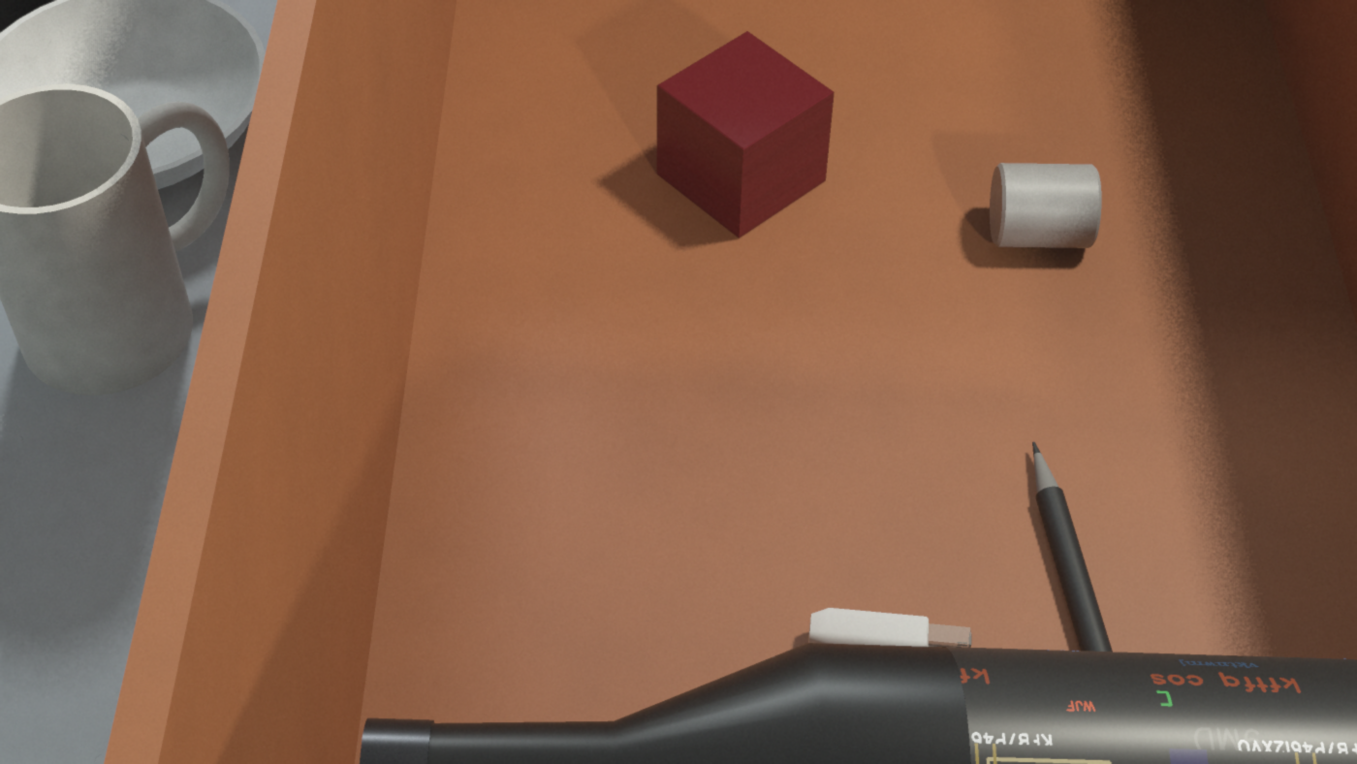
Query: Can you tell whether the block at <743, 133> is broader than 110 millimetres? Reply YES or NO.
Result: NO
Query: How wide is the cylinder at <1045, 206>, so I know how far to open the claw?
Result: Around 44 millimetres across.
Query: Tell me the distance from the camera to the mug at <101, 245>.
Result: The mug at <101, 245> sits about 681 millimetres away.
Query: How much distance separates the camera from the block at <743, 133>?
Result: It's about 755 millimetres away.
